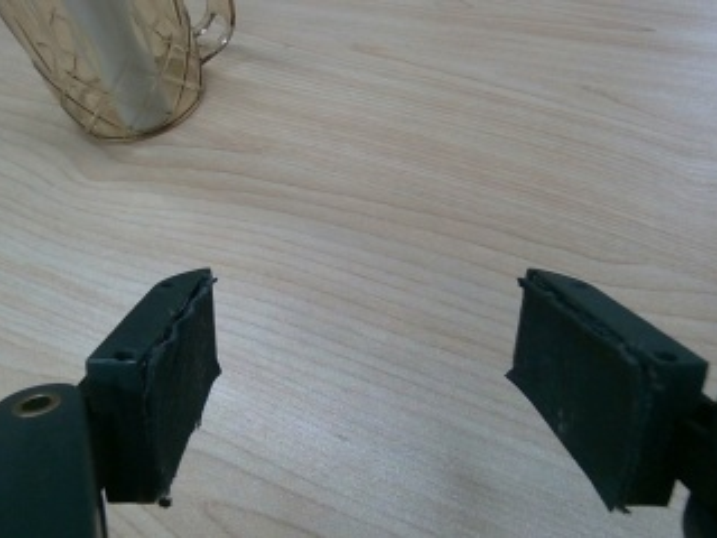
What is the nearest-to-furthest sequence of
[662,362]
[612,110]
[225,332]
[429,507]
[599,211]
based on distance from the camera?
[662,362]
[429,507]
[225,332]
[599,211]
[612,110]

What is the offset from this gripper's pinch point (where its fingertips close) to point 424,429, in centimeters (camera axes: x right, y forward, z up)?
(1.9, 3.4, -4.1)

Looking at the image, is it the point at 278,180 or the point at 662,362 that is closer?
the point at 662,362

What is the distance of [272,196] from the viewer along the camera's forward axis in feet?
0.664

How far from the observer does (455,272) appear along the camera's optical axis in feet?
0.585

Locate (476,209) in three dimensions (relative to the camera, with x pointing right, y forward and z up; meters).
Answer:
(0.046, 0.194, 0.023)

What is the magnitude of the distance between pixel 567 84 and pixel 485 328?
13.9 centimetres

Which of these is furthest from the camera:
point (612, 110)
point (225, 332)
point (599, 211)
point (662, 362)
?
point (612, 110)

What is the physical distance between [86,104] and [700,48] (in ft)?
0.953

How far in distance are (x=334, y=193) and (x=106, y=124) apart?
112 millimetres

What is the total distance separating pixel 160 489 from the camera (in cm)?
6.9

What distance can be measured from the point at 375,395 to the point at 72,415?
0.343 ft

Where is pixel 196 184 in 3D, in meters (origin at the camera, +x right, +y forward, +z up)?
(-0.071, 0.208, 0.037)

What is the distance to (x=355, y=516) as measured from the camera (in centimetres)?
13.4

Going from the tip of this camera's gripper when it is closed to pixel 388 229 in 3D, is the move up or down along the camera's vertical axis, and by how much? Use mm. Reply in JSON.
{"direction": "up", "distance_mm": 22}

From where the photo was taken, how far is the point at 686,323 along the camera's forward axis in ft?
0.540

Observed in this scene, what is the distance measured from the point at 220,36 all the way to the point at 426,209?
153mm

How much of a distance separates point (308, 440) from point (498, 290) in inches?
3.25

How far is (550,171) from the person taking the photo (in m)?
0.204

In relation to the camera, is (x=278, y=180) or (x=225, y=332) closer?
(x=225, y=332)

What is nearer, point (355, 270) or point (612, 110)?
point (355, 270)

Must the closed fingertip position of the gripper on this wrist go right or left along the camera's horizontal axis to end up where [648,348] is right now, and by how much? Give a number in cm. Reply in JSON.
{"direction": "right", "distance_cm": 4.0}

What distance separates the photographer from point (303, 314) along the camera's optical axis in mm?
170

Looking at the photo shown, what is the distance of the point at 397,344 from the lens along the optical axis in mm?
163

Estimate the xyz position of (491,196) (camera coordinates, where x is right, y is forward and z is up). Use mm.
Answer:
(53, 198, 29)

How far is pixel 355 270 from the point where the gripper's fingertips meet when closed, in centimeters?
6.8

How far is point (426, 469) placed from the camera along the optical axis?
0.462 ft
